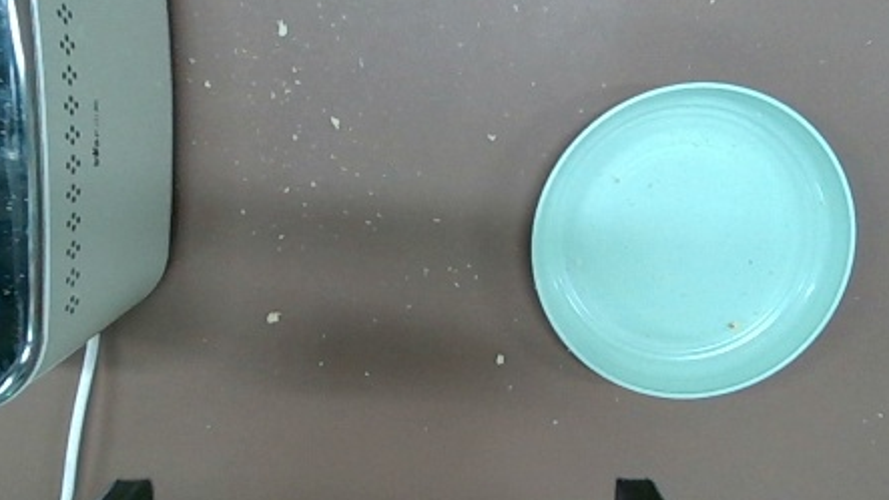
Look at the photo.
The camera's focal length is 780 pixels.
Q: Is the mint-green plate at (695, 231) small enough across to fit a 3 inches opening?
A: no
Q: Let me know the depth of the mint-green plate at (695, 231).
A: 19.4 inches
